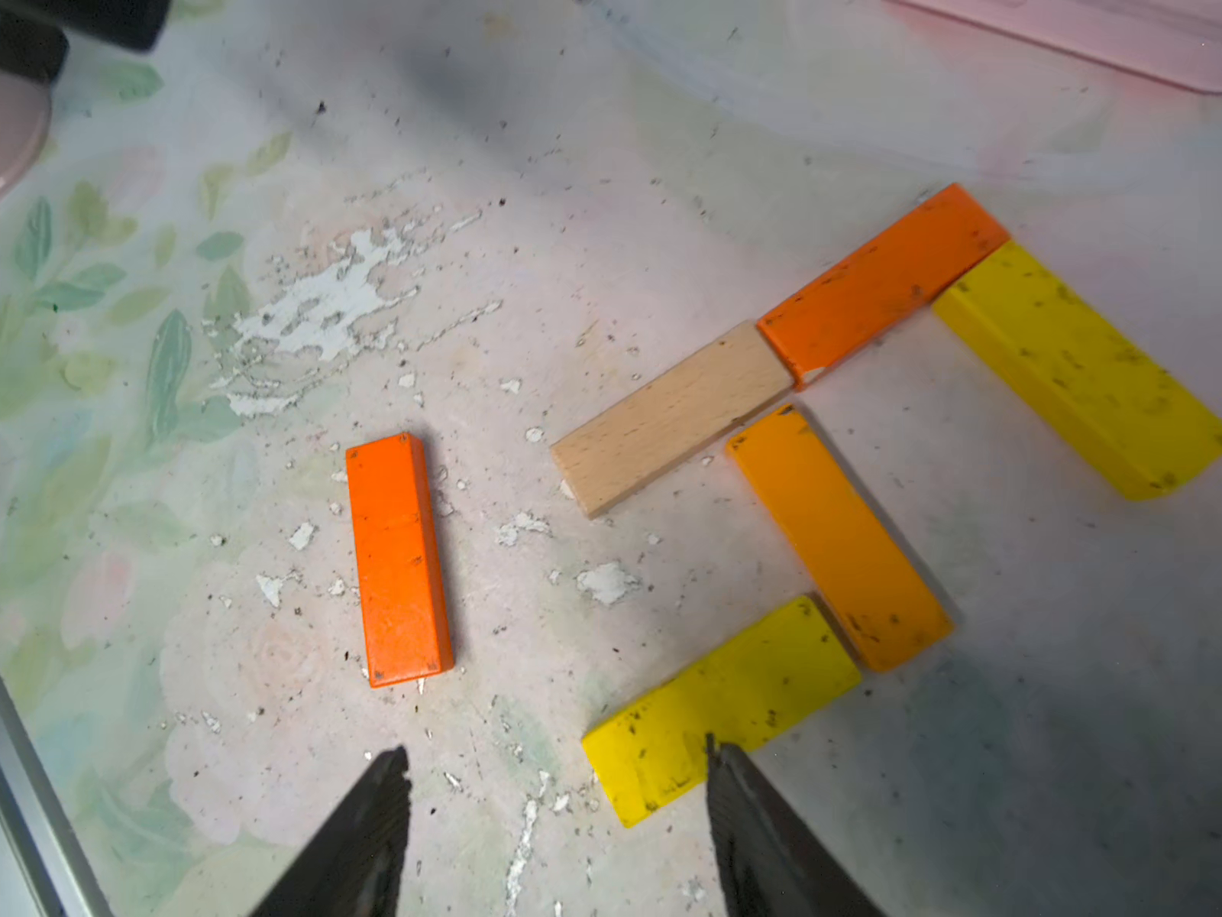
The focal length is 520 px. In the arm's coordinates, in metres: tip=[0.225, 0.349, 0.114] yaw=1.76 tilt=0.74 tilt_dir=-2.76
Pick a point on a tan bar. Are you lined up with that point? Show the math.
Tan bar: pixel (669, 416)
Going straight down, the gripper lands at: (592, 696)
Gap right in the image ≈ 0.031 m
Gap up in the image ≈ 0.095 m
Image right, in the arm's axes = (cos(yaw), sin(yaw)) = (cos(1.76), sin(1.76)) = (-0.188, 0.982)
Image up, in the arm's axes = (-sin(yaw), cos(yaw)) = (-0.982, -0.188)
Move = gap right · image right + gap up · image up = 0.031 · (-0.188, 0.982) + 0.095 · (-0.982, -0.188) = (-0.099, 0.013) m
Goal = tip + move = (0.225, 0.349) + (-0.099, 0.013) = (0.126, 0.362) m
Length of the move = √((-0.099)² + 0.013²) = 0.100 m
Lined up (within 0.02 m)? 0.100 ≥ 0.02, so no
